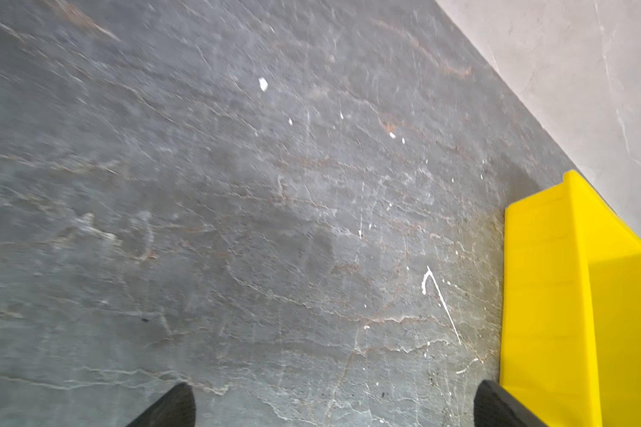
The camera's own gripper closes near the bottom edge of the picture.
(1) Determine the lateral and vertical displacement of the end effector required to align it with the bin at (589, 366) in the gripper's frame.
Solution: 18.9 centimetres right; 8.4 centimetres down
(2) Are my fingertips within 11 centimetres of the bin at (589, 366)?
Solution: No
